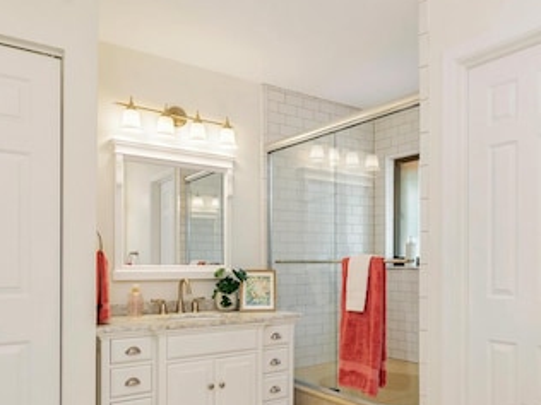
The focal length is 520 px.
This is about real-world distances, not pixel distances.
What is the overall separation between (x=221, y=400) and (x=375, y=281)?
108 centimetres

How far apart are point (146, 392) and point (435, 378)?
57.4 inches

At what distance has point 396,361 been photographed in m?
3.31

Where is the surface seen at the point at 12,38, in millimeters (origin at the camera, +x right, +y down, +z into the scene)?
(-1002, -642, 2390)

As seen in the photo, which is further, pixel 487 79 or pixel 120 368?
pixel 120 368

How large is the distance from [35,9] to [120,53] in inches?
39.6

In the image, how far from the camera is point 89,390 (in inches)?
94.5

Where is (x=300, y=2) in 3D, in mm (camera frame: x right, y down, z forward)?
(169, -973, 2683)

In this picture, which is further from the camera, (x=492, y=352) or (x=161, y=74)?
(x=161, y=74)

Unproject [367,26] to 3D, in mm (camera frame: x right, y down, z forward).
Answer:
(542, -950, 2887)

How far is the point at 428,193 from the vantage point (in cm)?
234

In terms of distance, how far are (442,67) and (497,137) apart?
1.45 feet

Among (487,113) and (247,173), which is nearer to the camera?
(487,113)

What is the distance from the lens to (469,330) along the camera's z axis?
7.00 ft

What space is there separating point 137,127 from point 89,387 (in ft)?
5.14

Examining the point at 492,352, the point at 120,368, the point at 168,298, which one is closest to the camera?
the point at 492,352

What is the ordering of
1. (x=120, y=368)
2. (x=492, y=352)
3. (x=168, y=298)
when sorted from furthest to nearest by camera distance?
(x=168, y=298), (x=120, y=368), (x=492, y=352)

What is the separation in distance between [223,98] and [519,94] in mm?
2157

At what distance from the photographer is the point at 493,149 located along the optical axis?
2119mm

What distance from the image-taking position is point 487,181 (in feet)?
6.98

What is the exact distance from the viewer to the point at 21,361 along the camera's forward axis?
230 centimetres

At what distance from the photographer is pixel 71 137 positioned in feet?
8.09

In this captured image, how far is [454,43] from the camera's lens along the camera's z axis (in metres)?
2.30
